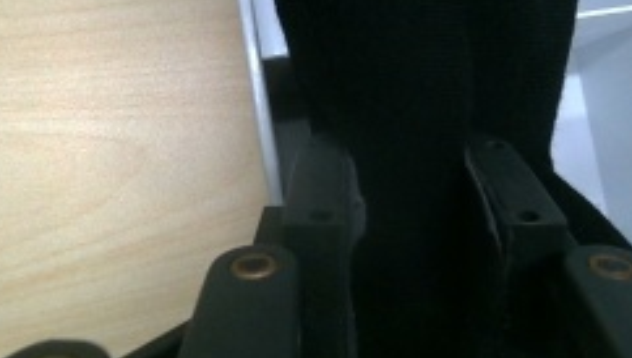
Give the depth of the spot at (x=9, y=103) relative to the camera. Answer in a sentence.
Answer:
Measured from the camera, the spot at (x=9, y=103) is 17.9 cm away.
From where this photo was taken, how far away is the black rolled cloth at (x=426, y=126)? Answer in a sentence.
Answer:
The distance between the lens and the black rolled cloth at (x=426, y=126) is 9.3 cm.
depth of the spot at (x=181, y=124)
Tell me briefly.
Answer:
The spot at (x=181, y=124) sits 18.6 cm from the camera.
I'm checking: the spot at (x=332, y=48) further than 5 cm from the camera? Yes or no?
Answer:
Yes.
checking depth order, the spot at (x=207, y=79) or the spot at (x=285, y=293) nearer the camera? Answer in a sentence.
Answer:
Measured from the camera, the closer of the spot at (x=207, y=79) and the spot at (x=285, y=293) is the spot at (x=285, y=293).
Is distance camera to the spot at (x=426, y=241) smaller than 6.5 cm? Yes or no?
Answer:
No.
